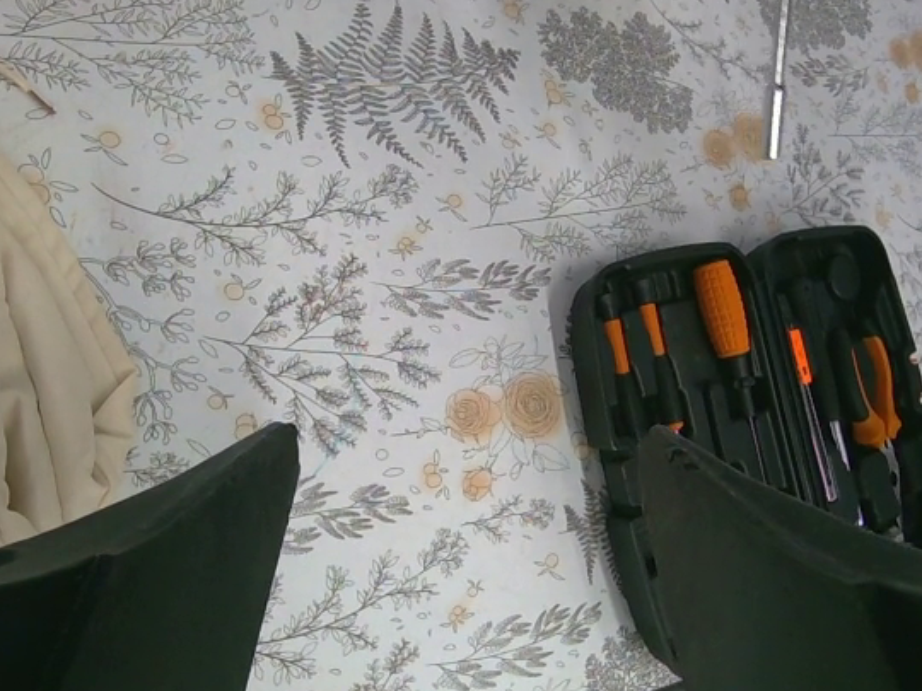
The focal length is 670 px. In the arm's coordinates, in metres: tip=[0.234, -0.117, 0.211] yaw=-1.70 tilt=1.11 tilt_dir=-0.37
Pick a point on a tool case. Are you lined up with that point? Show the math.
Tool case: pixel (822, 284)
Going straight down, the gripper lands at: (294, 454)
Error right in the image ≈ 0.372 m
Error up in the image ≈ 0.129 m
Image right, in the arm's axes = (cos(yaw), sin(yaw)) = (cos(-1.70), sin(-1.70)) = (-0.129, -0.992)
Image up, in the arm's axes = (-sin(yaw), cos(yaw)) = (0.992, -0.129)
Move = error right × image right + error up × image up = 0.372 × (-0.129, -0.992) + 0.129 × (0.992, -0.129) = (0.080, -0.386) m
Target = tip + move = (0.234, -0.117) + (0.080, -0.386) = (0.314, -0.503) m
Length of the move = √(0.080² + (-0.386)²) = 0.394 m
Lined up (within 0.02 m)? 0.394 ≥ 0.02, so no
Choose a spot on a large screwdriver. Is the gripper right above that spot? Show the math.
Large screwdriver: pixel (714, 280)
Going straight down, the gripper lands at: (294, 454)
Error right in the image ≈ 0.252 m
Error up in the image ≈ 0.113 m
Image right, in the arm's axes = (cos(yaw), sin(yaw)) = (cos(-1.70), sin(-1.70)) = (-0.129, -0.992)
Image up, in the arm's axes = (-sin(yaw), cos(yaw)) = (0.992, -0.129)
Move = error right × image right + error up × image up = 0.252 × (-0.129, -0.992) + 0.113 × (0.992, -0.129) = (0.080, -0.265) m
Target = tip + move = (0.234, -0.117) + (0.080, -0.265) = (0.314, -0.382) m
Length of the move = √(0.080² + (-0.265)²) = 0.277 m
Lined up (within 0.02 m)? 0.277 ≥ 0.02, so no
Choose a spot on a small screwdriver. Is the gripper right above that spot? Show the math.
Small screwdriver: pixel (670, 405)
Going straight down, the gripper lands at: (294, 454)
Error right in the image ≈ 0.216 m
Error up in the image ≈ 0.032 m
Image right, in the arm's axes = (cos(yaw), sin(yaw)) = (cos(-1.70), sin(-1.70)) = (-0.129, -0.992)
Image up, in the arm's axes = (-sin(yaw), cos(yaw)) = (0.992, -0.129)
Move = error right × image right + error up × image up = 0.216 × (-0.129, -0.992) + 0.032 × (0.992, -0.129) = (0.004, -0.218) m
Target = tip + move = (0.234, -0.117) + (0.004, -0.218) = (0.238, -0.335) m
Length of the move = √(0.004² + (-0.218)²) = 0.218 m
Lined up (within 0.02 m)? 0.218 ≥ 0.02, so no
